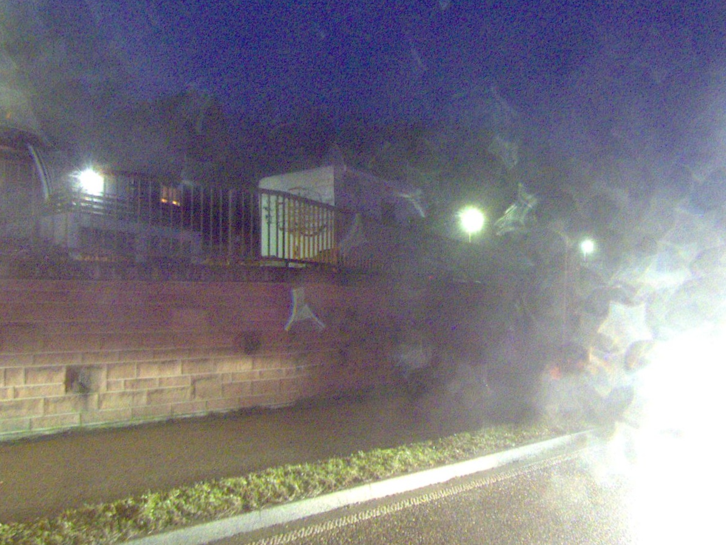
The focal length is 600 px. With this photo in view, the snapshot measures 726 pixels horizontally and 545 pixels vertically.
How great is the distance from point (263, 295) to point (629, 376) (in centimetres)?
787

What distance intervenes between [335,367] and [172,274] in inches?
118

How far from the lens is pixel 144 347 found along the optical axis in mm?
6686

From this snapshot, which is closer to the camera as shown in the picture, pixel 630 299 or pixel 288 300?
pixel 288 300

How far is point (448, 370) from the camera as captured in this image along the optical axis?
1281 centimetres

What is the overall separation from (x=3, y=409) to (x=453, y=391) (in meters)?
6.10

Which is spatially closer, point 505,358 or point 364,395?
point 364,395

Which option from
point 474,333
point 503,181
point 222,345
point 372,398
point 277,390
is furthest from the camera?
point 503,181

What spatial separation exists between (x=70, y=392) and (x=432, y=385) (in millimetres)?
5744

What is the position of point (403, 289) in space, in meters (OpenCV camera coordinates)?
(0.75, 0.30, 11.27)

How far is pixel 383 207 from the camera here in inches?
616

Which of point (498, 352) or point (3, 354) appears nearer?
point (3, 354)

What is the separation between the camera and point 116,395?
641 cm

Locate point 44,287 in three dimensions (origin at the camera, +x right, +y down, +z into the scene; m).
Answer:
(-3.25, 0.14, 6.04)

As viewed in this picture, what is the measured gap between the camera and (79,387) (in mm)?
6154

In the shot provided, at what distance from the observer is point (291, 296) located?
26.3 ft

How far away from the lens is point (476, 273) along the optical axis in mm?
15793

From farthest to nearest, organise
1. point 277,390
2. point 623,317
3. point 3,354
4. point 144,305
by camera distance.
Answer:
point 623,317 > point 277,390 > point 144,305 > point 3,354

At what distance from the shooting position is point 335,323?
8.99m

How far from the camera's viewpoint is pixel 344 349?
916cm

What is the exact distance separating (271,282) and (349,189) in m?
6.74

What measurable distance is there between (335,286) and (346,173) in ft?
18.4

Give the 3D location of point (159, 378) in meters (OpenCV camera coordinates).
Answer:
(-2.31, 1.16, 6.74)
